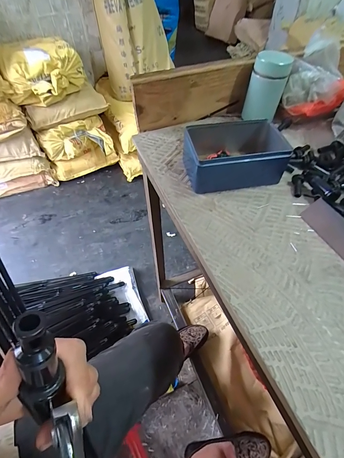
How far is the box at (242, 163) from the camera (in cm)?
40.3
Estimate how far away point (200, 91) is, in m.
0.474
